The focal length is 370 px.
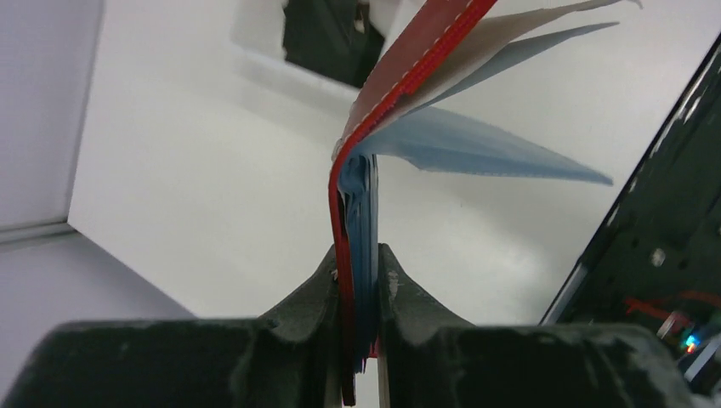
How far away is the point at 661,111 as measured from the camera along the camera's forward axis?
1.020 feet

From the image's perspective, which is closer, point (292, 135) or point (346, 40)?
point (346, 40)

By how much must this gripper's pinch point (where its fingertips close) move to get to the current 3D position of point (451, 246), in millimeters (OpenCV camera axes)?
(93, 25, 243)

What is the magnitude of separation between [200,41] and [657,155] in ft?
1.72

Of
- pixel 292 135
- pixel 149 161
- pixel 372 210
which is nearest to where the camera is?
pixel 372 210

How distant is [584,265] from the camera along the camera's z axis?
1.145ft

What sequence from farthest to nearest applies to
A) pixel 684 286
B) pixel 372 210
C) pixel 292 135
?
pixel 292 135, pixel 684 286, pixel 372 210

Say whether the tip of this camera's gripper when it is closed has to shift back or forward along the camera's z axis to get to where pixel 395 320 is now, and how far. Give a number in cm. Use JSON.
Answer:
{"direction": "back", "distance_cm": 7.5}

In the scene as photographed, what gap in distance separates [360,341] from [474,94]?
31.8 cm

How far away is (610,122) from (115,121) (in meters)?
0.64

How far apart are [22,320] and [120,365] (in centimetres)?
62.9

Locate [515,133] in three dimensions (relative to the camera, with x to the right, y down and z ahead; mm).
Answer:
(144, -70, 354)

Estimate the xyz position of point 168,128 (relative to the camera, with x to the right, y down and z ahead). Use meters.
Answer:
(-0.278, -0.108, 0.514)

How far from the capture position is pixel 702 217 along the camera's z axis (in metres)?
0.31

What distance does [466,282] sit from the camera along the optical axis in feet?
1.29

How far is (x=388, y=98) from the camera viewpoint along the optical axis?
7.8 centimetres

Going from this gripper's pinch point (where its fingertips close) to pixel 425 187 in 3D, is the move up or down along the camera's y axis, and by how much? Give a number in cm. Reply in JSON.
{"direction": "up", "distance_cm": 3.8}

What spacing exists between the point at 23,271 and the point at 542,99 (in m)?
0.73

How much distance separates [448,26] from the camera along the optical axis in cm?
7.3

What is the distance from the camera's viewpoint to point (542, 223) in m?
0.36

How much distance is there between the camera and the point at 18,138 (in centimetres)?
53.4

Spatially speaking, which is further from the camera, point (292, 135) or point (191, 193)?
point (191, 193)

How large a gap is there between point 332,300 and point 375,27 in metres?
0.36

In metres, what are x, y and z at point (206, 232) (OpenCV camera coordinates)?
(-0.225, 0.038, 0.514)

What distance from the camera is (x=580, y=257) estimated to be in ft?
1.15

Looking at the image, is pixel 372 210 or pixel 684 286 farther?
pixel 684 286

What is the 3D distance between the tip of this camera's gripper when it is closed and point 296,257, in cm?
33.2
